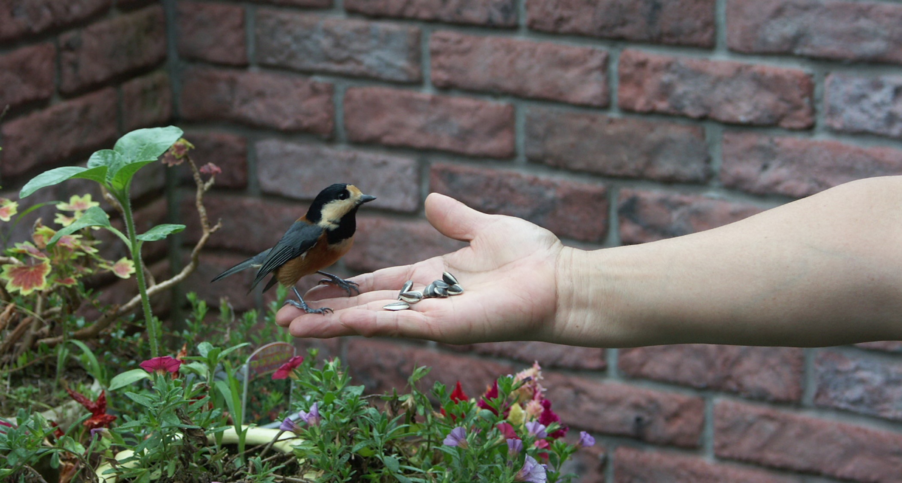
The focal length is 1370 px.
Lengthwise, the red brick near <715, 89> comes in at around 19 centimeters.
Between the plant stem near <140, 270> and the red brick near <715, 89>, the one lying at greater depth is the red brick.
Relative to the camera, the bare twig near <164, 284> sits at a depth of 109 centimeters.
